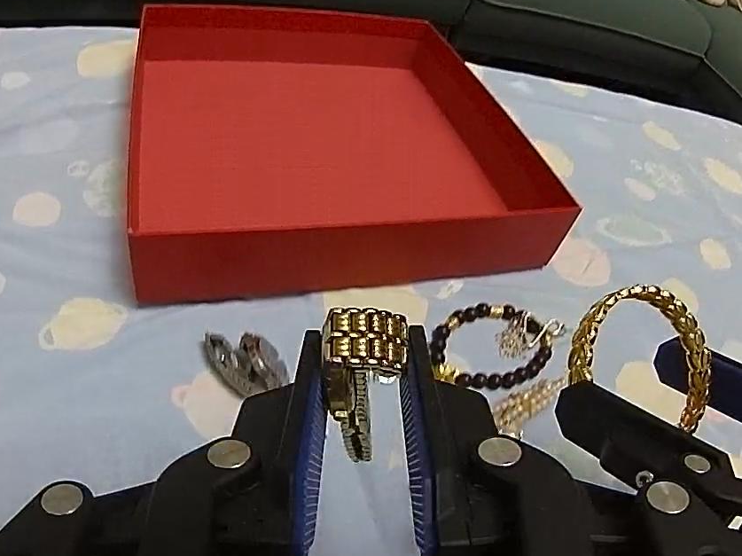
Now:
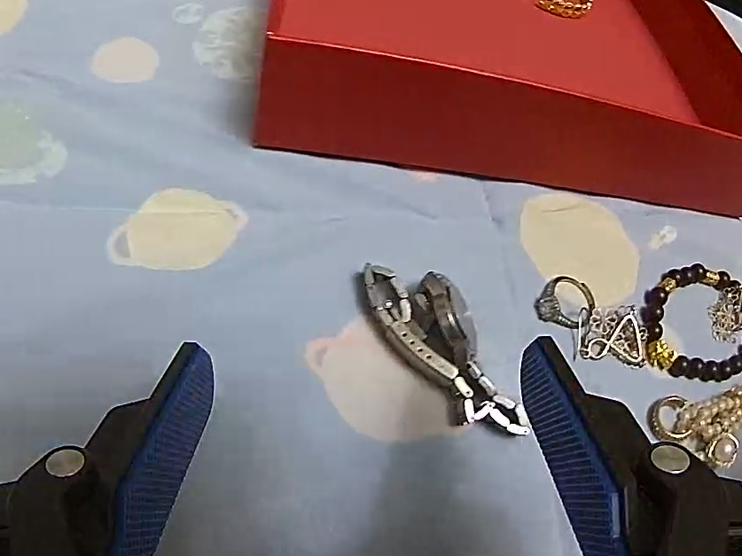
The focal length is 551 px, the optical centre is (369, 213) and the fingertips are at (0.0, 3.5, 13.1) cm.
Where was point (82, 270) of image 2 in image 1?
[22, 355]
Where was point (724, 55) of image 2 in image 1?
[511, 139]
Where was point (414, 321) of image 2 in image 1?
[240, 367]
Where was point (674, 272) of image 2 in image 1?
[457, 313]
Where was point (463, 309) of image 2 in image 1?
[274, 356]
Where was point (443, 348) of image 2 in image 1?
[260, 382]
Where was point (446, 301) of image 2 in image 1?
[256, 351]
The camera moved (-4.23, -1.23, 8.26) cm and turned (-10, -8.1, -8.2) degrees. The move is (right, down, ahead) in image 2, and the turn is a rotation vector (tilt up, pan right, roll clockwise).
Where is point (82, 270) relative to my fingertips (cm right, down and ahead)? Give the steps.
Match in image 1: (22, 355)
Lens distortion: too large to triangulate
Depth ≈ 15.0 cm
Right of the camera ≈ -8.7 cm
Down from the camera ≈ 1.7 cm
From the fingertips = (right, down, depth) − fingertips = (-8.7, 1.7, 15.0) − (0.0, 3.5, 13.1) = (-8.7, -1.8, 1.9) cm
If I closed now, would that point be between the fingertips? no
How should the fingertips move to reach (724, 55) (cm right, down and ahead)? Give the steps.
Match in image 1: (511, 139)
Lens distortion: too large to triangulate
Depth ≈ 25.0 cm
Right of the camera ≈ 19.7 cm
Down from the camera ≈ -8.8 cm
From the fingertips = (right, down, depth) − fingertips = (19.7, -8.8, 25.0) − (0.0, 3.5, 13.1) = (19.7, -12.3, 11.9) cm
If I closed now, would that point be between the fingertips? no
